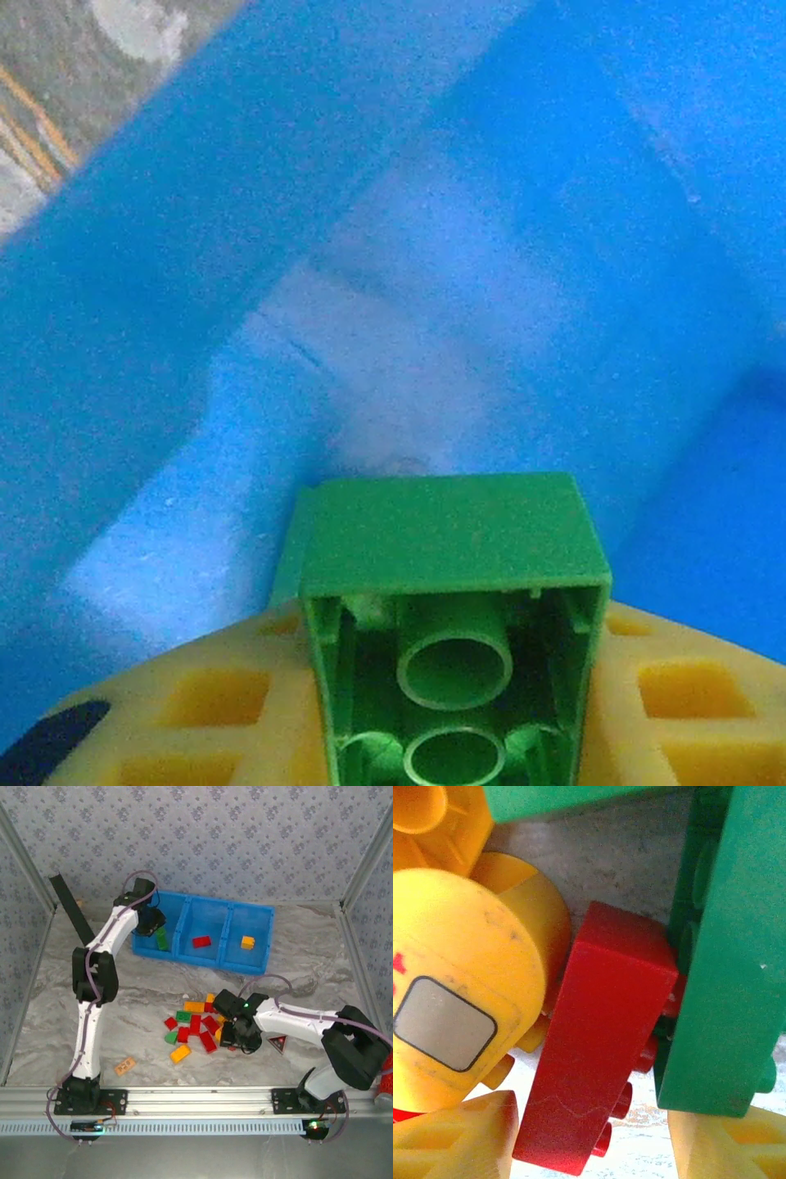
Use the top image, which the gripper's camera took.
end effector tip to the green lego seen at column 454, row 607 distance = 2.2 centimetres
